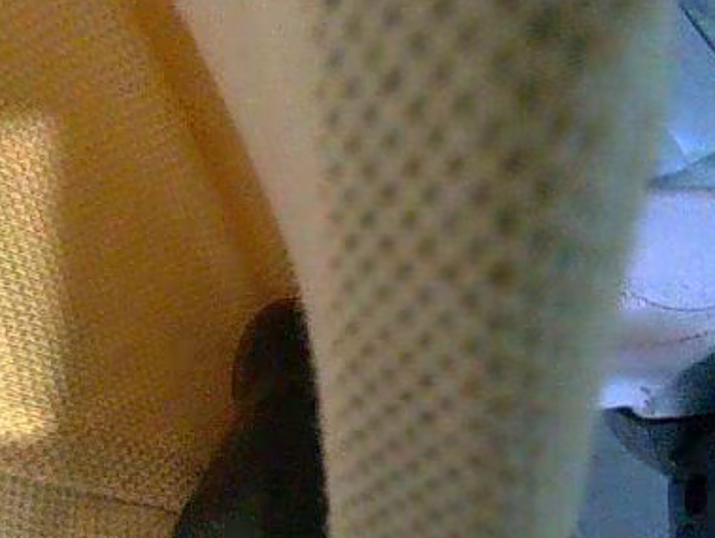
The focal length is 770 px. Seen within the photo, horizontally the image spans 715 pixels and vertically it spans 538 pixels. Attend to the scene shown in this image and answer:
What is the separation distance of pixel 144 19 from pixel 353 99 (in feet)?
0.091

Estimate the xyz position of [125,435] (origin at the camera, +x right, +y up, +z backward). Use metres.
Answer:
(-0.026, -0.019, -0.082)

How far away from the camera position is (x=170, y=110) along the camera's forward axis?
79 mm

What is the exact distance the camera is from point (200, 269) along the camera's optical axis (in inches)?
3.38

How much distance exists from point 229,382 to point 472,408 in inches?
1.56

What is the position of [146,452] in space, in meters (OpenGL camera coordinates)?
(-0.024, -0.021, -0.083)

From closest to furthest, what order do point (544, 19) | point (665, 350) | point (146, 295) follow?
1. point (544, 19)
2. point (146, 295)
3. point (665, 350)

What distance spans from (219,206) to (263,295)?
0.039ft

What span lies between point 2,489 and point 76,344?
0.069 feet

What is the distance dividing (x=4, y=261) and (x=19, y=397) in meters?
0.016

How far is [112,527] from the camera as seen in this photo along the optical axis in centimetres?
8.3

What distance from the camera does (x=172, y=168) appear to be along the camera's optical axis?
8.1cm

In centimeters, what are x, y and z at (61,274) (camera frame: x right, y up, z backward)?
(-3.0, -0.1, -7.5)

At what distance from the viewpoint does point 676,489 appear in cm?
27.5

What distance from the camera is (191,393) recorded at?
87 millimetres

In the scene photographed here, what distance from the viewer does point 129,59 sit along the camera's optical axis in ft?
0.245

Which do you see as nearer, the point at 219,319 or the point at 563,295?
the point at 563,295

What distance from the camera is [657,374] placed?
11.21 inches

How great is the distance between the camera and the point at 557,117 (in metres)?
0.054

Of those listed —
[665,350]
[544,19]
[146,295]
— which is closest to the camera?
[544,19]

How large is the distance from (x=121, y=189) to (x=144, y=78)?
0.011 metres

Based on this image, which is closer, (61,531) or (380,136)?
(380,136)

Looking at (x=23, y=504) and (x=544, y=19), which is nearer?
(x=544, y=19)
